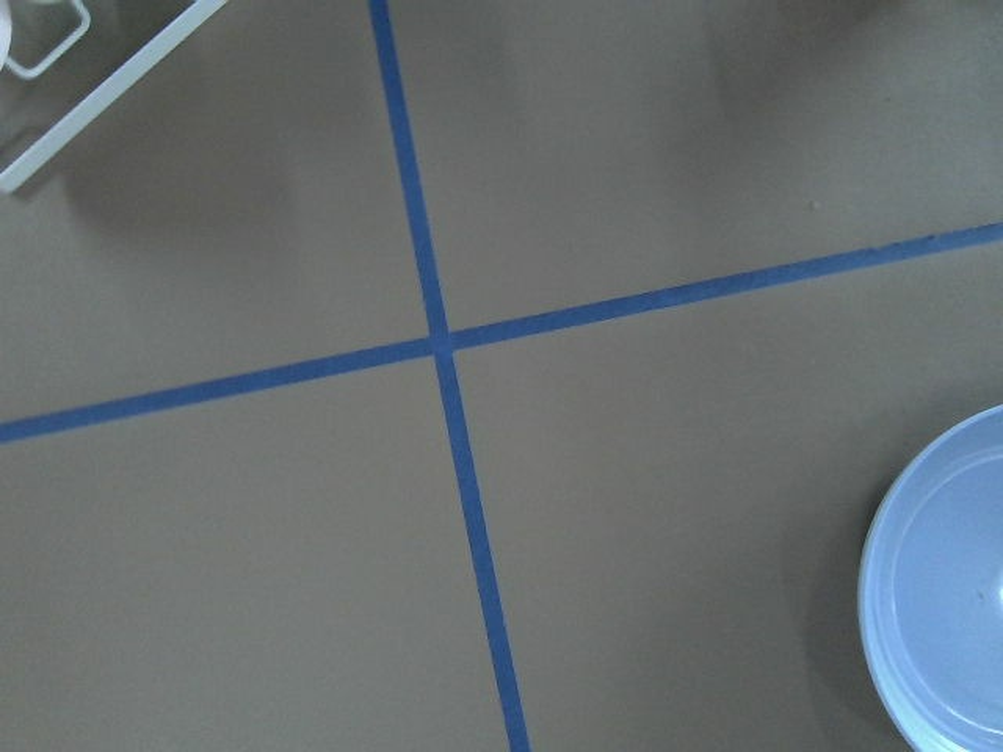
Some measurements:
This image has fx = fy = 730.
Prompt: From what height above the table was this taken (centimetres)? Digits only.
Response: 37.2

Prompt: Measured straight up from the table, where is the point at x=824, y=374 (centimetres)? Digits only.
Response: 0.0

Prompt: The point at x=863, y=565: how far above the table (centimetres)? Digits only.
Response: 1.9

